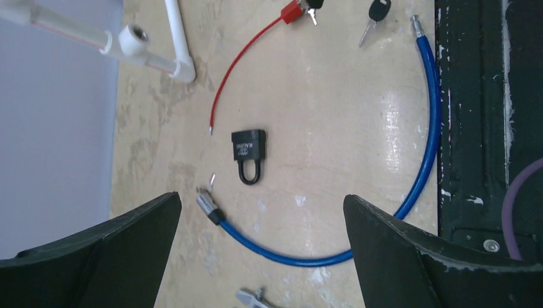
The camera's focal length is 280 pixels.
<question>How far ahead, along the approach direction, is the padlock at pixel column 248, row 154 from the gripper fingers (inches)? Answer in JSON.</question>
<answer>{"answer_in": 8.4}</answer>
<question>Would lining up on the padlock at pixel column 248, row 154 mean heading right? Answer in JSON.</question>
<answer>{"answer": false}</answer>
